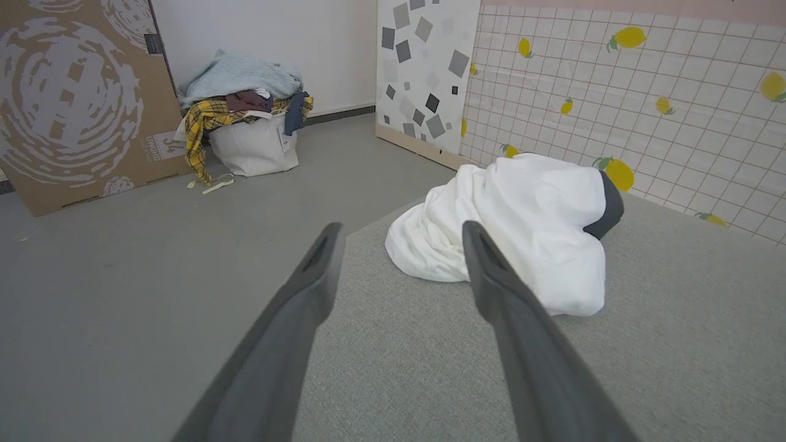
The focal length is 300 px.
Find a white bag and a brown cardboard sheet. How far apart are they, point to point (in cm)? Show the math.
White bag: pixel (252, 147), depth ≈ 120.6 cm
Brown cardboard sheet: pixel (73, 104), depth ≈ 95.0 cm
Offset across the image ≈ 50.2 cm
Depth offset = 120.6 − 95.0 = 25.6 cm
Straight-line distance = √(offset across the image² + depth offset²) = √(50.2² + 25.6²) = 56.4 cm
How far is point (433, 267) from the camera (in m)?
0.290
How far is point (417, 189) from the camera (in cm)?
121.5
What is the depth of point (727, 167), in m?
0.699
